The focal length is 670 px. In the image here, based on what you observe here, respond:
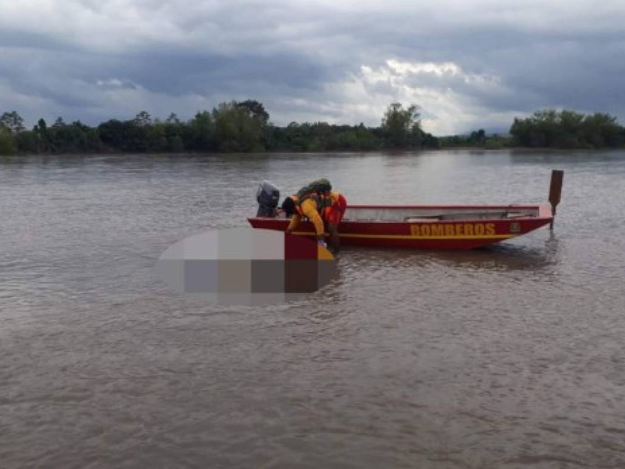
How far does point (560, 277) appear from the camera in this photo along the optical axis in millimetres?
13139

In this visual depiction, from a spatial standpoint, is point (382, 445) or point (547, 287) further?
point (547, 287)

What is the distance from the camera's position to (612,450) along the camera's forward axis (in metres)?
5.96

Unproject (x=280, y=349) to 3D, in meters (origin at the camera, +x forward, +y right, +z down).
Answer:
(8.75, -0.41, 1.49)

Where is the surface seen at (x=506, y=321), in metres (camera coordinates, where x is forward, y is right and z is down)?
(9.94, 2.84, 1.29)

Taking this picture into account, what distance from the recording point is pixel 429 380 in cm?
759

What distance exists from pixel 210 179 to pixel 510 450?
38355 mm

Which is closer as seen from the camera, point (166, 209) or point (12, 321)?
point (12, 321)

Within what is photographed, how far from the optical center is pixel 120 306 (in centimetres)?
1098

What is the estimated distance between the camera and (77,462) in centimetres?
587

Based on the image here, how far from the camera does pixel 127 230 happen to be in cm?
2022

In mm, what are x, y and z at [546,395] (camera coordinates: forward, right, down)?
(7137, 2469, 1699)

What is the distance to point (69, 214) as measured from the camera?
24.5m

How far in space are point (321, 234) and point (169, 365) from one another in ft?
24.6

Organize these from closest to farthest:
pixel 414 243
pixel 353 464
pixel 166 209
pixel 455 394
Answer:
pixel 353 464
pixel 455 394
pixel 414 243
pixel 166 209

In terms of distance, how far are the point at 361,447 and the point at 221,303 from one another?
5.29 meters

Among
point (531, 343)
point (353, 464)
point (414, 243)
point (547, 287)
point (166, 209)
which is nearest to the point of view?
point (353, 464)

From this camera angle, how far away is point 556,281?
503 inches

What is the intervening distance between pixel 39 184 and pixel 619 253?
107ft

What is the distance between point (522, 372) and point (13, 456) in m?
5.41

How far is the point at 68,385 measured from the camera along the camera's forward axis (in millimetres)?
7563

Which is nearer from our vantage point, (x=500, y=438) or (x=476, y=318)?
(x=500, y=438)

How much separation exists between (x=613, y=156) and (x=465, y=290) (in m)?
74.3
